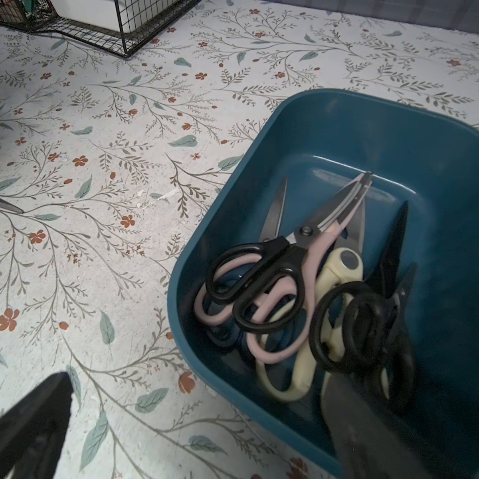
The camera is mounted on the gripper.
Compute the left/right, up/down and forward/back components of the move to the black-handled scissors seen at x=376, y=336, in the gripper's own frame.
right by 108mm, down by 39mm, forward by 61mm
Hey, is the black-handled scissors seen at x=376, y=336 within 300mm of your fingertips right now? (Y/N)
Y
